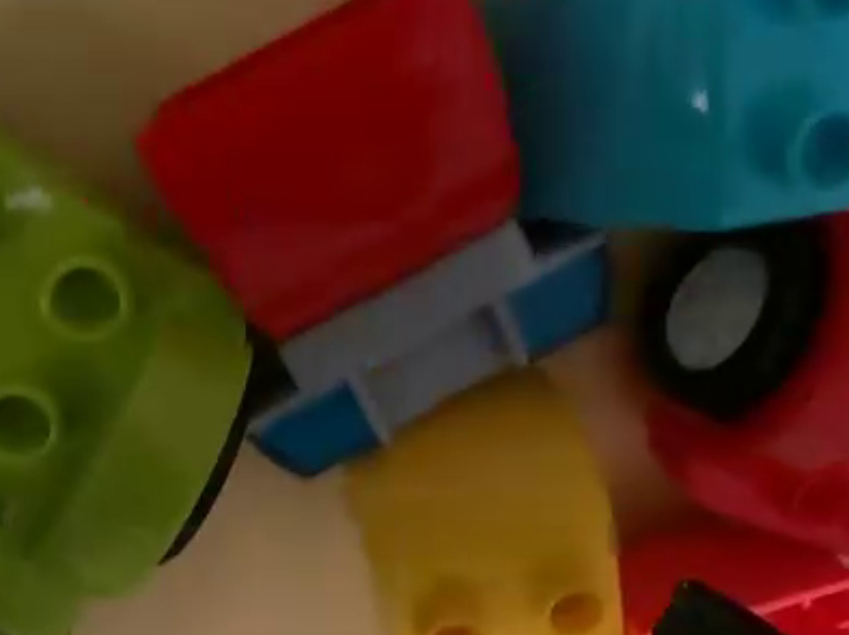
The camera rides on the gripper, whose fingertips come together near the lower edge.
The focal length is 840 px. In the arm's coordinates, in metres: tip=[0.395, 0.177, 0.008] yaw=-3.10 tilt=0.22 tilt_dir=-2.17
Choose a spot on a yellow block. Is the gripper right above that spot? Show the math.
Yellow block: pixel (483, 509)
Where the gripper would land: (290, 502)
Gap right in the picture ≈ 0.023 m
Gap up in the picture ≈ 0.006 m
Picture right, in the arm's axes = (cos(yaw), sin(yaw)) = (cos(-3.10), sin(-3.10)) = (-0.999, -0.042)
Picture up, in the arm's axes = (-sin(yaw), cos(yaw)) = (0.042, -0.999)
Move = gap right × picture right + gap up × picture up = 0.023 × (-0.999, -0.042) + 0.006 × (0.042, -0.999) = (-0.023, -0.007) m
New position = tip + move = (0.395, 0.177) + (-0.023, -0.007) = (0.372, 0.170) m
Length of the move = √((-0.023)² + (-0.007)²) = 0.024 m
Lined up (within 0.02 m)? 0.024 ≥ 0.02, so no
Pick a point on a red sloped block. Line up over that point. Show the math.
Red sloped block: pixel (345, 153)
Where the gripper would land: (290, 502)
Gap right in the picture ≈ 0.003 m
Gap up in the picture ≈ 0.052 m
Picture right, in the arm's axes = (cos(yaw), sin(yaw)) = (cos(-3.10), sin(-3.10)) = (-0.999, -0.042)
Picture up, in the arm's axes = (-sin(yaw), cos(yaw)) = (0.042, -0.999)
Move = gap right × picture right + gap up × picture up = 0.003 × (-0.999, -0.042) + 0.052 × (0.042, -0.999) = (-0.001, -0.052) m
New position = tip + move = (0.395, 0.177) + (-0.001, -0.052) = (0.394, 0.125) m
Length of the move = √((-0.001)² + (-0.052)²) = 0.052 m
Already lined up (within 0.02 m)? 0.052 ≥ 0.02, so no
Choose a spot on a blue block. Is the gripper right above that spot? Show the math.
Blue block: pixel (690, 46)
Where the gripper would land: (290, 502)
Gap right in the picture ≈ 0.037 m
Gap up in the picture ≈ 0.063 m
Picture right, in the arm's axes = (cos(yaw), sin(yaw)) = (cos(-3.10), sin(-3.10)) = (-0.999, -0.042)
Picture up, in the arm's axes = (-sin(yaw), cos(yaw)) = (0.042, -0.999)
Move = gap right × picture right + gap up × picture up = 0.037 × (-0.999, -0.042) + 0.063 × (0.042, -0.999) = (-0.034, -0.064) m
New position = tip + move = (0.395, 0.177) + (-0.034, -0.064) = (0.361, 0.113) m
Length of the move = √((-0.034)² + (-0.064)²) = 0.072 m
Lined up (within 0.02 m)? 0.072 ≥ 0.02, so no
